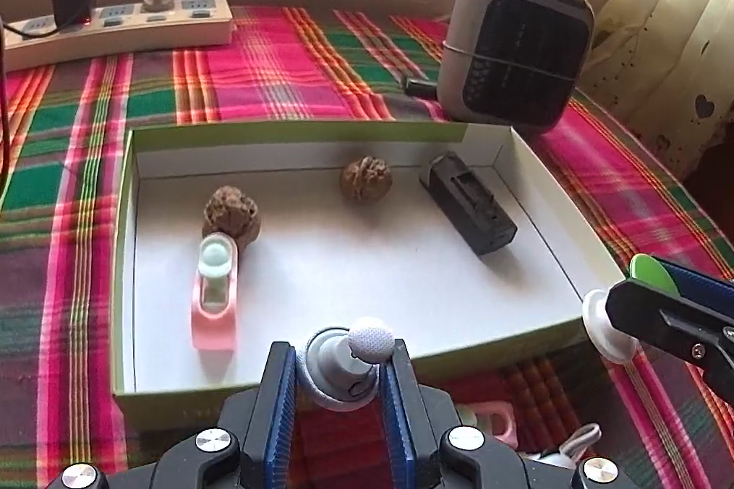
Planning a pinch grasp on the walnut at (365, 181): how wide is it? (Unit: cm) Approximately 2.8 cm.
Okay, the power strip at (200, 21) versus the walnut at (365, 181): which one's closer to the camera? The walnut.
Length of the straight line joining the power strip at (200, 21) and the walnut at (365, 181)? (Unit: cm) Approximately 24.3 cm.
